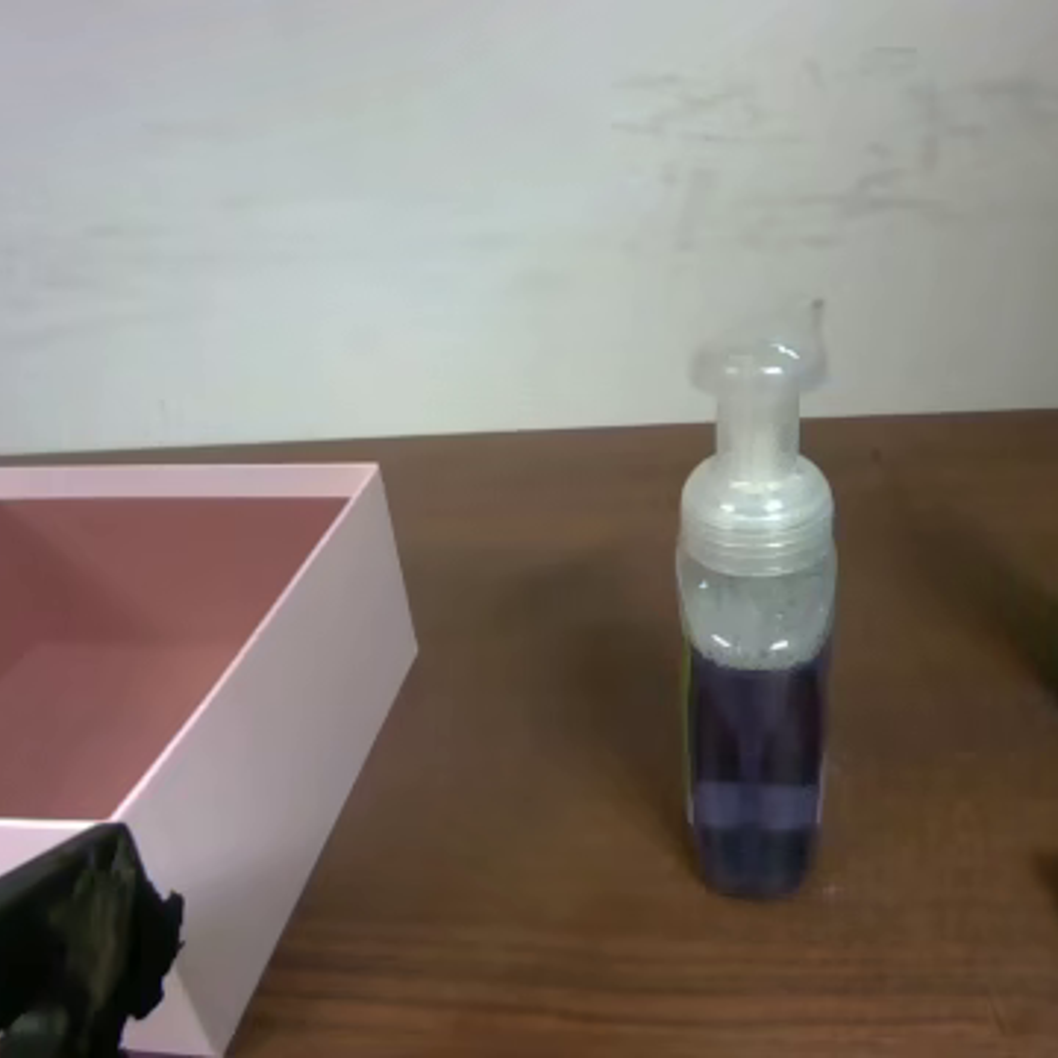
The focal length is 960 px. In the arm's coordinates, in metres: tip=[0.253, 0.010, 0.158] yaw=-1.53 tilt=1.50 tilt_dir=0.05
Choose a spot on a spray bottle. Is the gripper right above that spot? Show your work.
Spray bottle: pixel (759, 498)
Where the gripper would land: below the image
Error right in the image ≈ 0.036 m
Error up in the image ≈ 0.152 m
Image right, in the arm's axes = (cos(yaw), sin(yaw)) = (cos(-1.53), sin(-1.53)) = (0.041, -0.999)
Image up, in the arm's axes = (-sin(yaw), cos(yaw)) = (0.999, 0.041)
Move = error right · image right + error up · image up = 0.036 · (0.041, -0.999) + 0.152 · (0.999, 0.041) = (0.153, -0.030) m
Goal = tip + move = (0.253, 0.010) + (0.153, -0.030) = (0.406, -0.020) m
Length of the move = √(0.153² + (-0.030)²) = 0.156 m
Lined up (within 0.02 m)? 0.156 ≥ 0.02, so no
